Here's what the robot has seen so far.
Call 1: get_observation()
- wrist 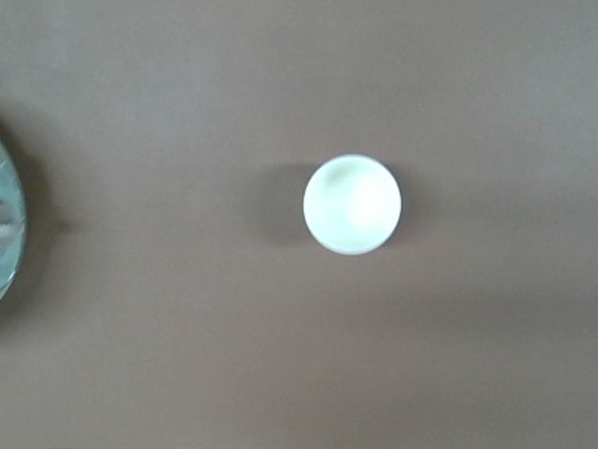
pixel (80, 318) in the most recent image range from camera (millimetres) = 578
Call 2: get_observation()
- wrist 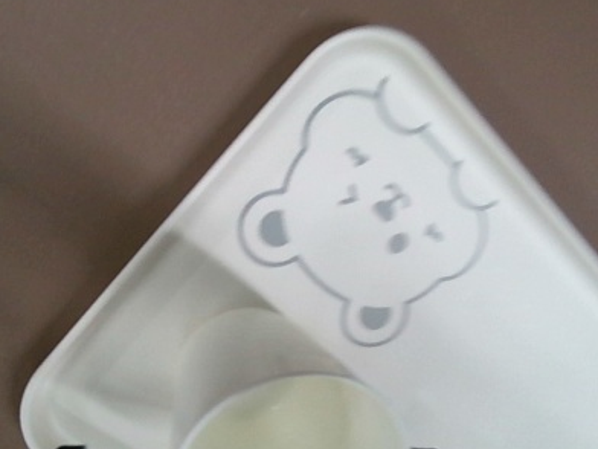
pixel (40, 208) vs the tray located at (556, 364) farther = tray located at (556, 364)
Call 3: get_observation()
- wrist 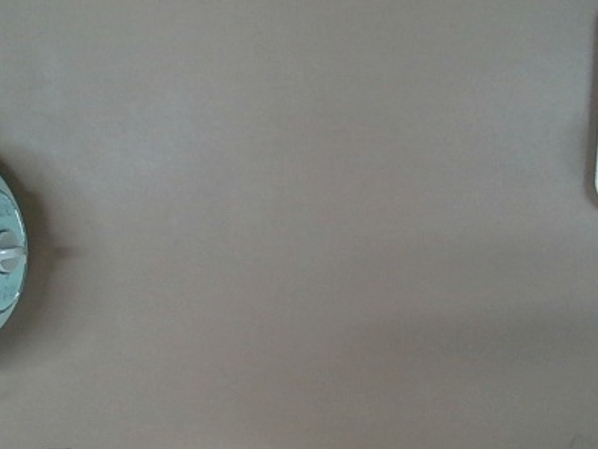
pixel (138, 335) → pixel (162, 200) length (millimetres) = 149
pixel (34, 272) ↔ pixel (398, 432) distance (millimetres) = 435
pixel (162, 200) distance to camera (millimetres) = 625
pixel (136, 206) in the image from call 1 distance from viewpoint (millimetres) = 562
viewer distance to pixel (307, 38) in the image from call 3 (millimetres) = 615
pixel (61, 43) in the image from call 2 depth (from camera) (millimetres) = 210
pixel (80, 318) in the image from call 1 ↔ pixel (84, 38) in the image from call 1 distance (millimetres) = 265
